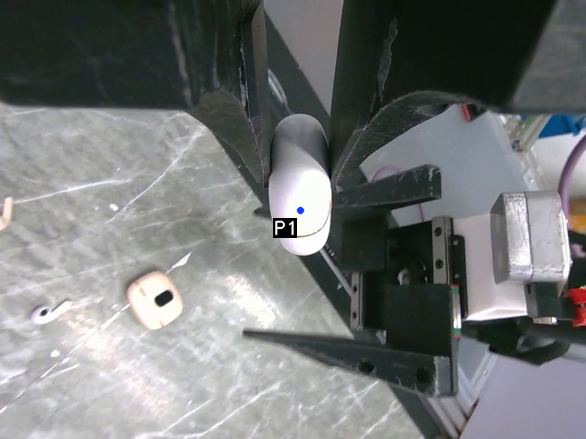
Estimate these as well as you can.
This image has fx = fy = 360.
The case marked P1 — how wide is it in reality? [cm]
About 2.2cm.

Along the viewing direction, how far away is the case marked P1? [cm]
About 12.5cm.

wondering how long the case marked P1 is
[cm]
About 5.5cm.

